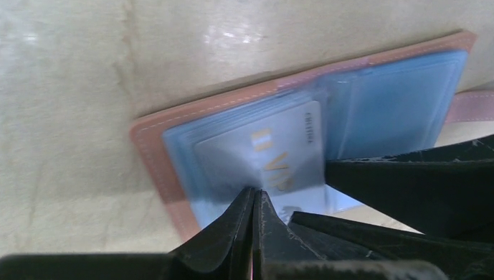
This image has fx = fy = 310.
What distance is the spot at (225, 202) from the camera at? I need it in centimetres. Somewhere near 15.2 centimetres.
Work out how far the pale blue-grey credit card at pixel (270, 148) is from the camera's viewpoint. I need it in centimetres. The depth is 13.8 centimetres.
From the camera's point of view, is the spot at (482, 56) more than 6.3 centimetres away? Yes.
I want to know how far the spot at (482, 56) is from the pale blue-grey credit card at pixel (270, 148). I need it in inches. ~5.0 inches
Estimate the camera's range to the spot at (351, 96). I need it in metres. Looks like 0.136 metres.
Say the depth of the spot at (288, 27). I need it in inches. It's 4.5 inches away.
